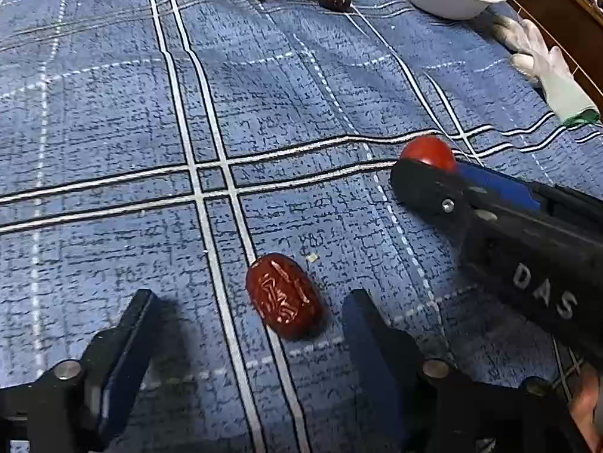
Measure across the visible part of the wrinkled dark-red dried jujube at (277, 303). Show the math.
True span ≈ 2.1 cm
Edge pixels: (260, 316), (310, 280)
Span in the image = √((310 − 260)² + (316 − 280)²) = 62 px
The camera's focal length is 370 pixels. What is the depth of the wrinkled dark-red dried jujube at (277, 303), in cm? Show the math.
Depth = focal length × true span / span in the image = 370 × 2.1 / 62 = 12.5 cm
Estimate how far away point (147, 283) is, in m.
0.13
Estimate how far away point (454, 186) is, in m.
0.12
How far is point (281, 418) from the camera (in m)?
0.11
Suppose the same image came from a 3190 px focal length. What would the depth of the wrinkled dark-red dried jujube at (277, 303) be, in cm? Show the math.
Depth = focal length × true span / span in the image = 3190 × 2.1 / 62 = 108.0 cm
